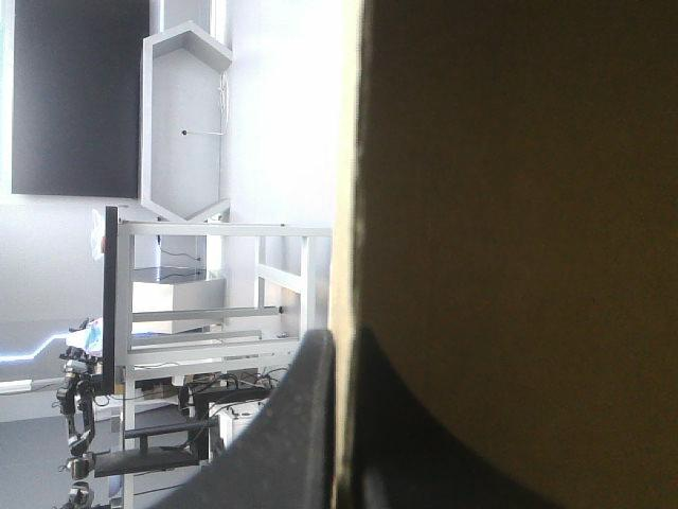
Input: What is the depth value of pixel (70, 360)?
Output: about 7.5 ft
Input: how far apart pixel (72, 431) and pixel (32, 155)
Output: about 9.7 ft
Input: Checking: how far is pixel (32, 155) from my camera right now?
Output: about 14.6 ft
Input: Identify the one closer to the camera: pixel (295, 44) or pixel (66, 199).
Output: pixel (295, 44)
